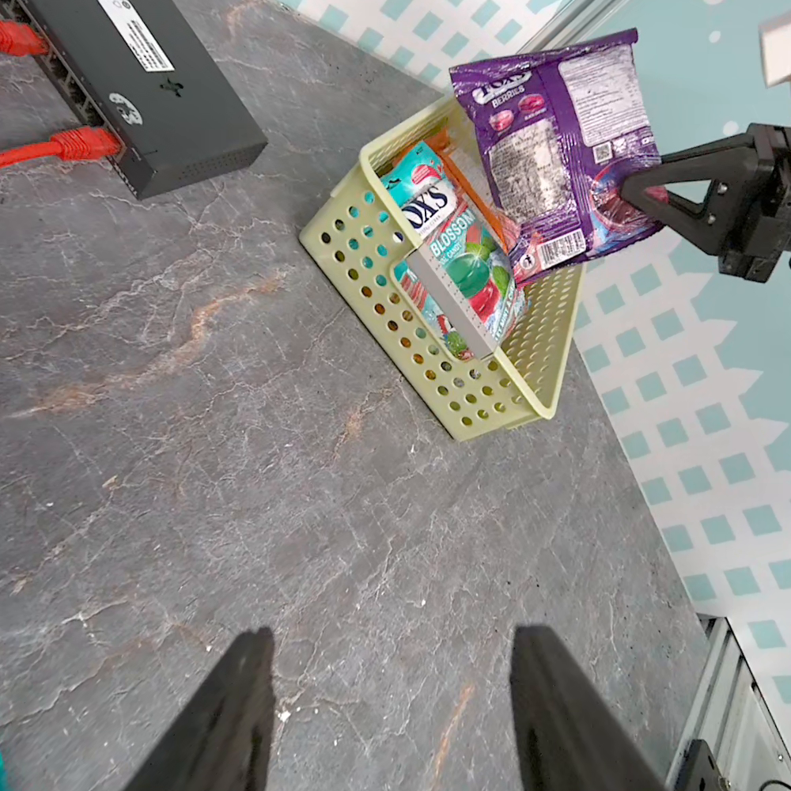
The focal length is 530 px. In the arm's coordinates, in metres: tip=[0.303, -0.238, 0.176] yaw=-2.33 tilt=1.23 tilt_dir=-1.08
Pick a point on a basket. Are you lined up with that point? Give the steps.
Basket: at (497, 391)
Going straight down, the gripper lands at: (84, 725)
Error right in the picture ≈ 0.192 m
Error up in the picture ≈ 0.189 m
Picture right, in the arm's axes = (cos(yaw), sin(yaw)) = (cos(-2.33), sin(-2.33)) = (-0.688, -0.725)
Picture up, in the arm's axes = (-sin(yaw), cos(yaw)) = (0.725, -0.688)
Move = error right · picture right + error up · picture up = 0.192 · (-0.688, -0.725) + 0.189 · (0.725, -0.688) = (0.005, -0.269) m
Goal = tip + move = (0.303, -0.238) + (0.005, -0.269) = (0.308, -0.507) m
Distance to move = √(0.005² + (-0.269)²) = 0.269 m
Lined up (within 0.02 m)? 0.269 ≥ 0.02, so no
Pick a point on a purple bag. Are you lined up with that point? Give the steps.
Purple bag: at (554, 104)
Going straight down, the gripper lands at: (84, 725)
Error right in the picture ≈ 0.156 m
Error up in the picture ≈ 0.352 m
Picture right, in the arm's axes = (cos(yaw), sin(yaw)) = (cos(-2.33), sin(-2.33)) = (-0.688, -0.725)
Picture up, in the arm's axes = (-sin(yaw), cos(yaw)) = (0.725, -0.688)
Move = error right · picture right + error up · picture up = 0.156 · (-0.688, -0.725) + 0.352 · (0.725, -0.688) = (0.148, -0.355) m
Goal = tip + move = (0.303, -0.238) + (0.148, -0.355) = (0.451, -0.593) m
Distance to move = √(0.148² + (-0.355)²) = 0.385 m
Lined up (within 0.02 m)? 0.385 ≥ 0.02, so no
